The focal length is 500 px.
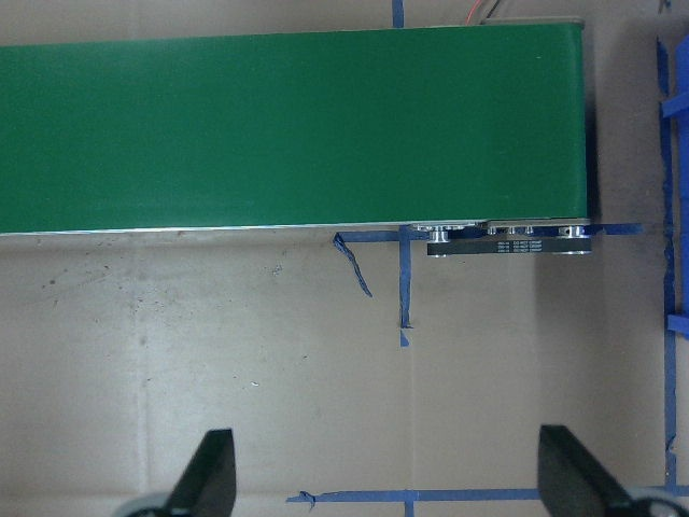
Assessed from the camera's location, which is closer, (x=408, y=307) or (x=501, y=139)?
(x=501, y=139)

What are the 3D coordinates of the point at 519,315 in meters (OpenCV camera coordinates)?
(0.158, 0.052, 0.460)

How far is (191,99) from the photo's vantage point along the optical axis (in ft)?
1.296

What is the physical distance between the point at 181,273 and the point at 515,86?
33.1 cm

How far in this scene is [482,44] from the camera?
388 millimetres

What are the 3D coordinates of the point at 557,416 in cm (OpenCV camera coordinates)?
(19.3, 14.5, 46.0)

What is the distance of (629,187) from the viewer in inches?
17.88

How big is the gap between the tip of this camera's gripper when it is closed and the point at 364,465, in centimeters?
33.4

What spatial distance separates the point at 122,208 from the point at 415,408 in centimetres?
30.8

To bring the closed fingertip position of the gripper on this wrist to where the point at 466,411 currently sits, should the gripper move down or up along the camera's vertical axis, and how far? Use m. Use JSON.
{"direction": "down", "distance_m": 0.084}

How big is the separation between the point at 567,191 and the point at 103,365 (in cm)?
43.7

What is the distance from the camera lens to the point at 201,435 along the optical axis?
1.543 ft

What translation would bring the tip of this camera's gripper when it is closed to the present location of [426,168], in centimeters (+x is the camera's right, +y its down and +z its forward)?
(5.1, -12.8, 23.0)

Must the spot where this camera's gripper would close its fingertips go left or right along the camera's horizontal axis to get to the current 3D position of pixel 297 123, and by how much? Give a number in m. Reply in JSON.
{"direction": "left", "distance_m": 0.050}

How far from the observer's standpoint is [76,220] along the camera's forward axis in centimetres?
39.8

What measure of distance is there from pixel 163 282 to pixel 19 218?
12.6 centimetres

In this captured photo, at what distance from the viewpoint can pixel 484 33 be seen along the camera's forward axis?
1.273 ft

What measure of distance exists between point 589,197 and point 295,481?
0.377 meters

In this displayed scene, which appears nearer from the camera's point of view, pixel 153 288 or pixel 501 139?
pixel 501 139

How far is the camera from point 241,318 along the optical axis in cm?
46.8

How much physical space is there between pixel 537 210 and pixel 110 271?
382 millimetres

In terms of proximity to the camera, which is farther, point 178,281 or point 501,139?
point 178,281

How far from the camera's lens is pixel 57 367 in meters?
0.473

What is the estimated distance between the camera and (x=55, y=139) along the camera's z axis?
39.8 centimetres

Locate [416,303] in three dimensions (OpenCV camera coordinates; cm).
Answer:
(6.4, 4.1, 46.2)
